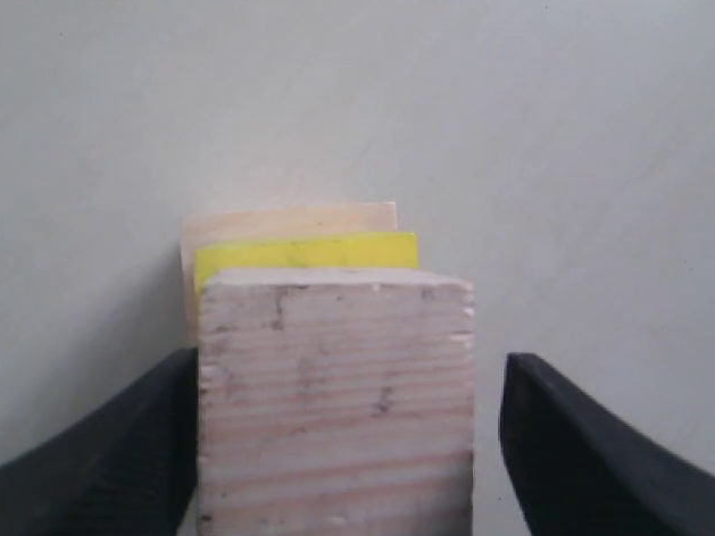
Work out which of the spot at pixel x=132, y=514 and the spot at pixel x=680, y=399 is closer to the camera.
spot at pixel x=132, y=514
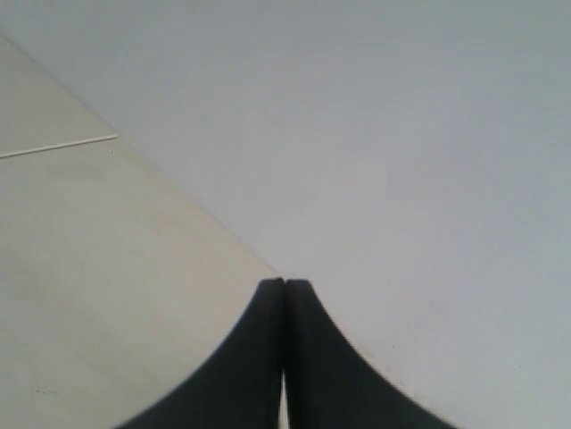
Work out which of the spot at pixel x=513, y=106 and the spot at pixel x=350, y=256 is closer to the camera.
spot at pixel x=513, y=106
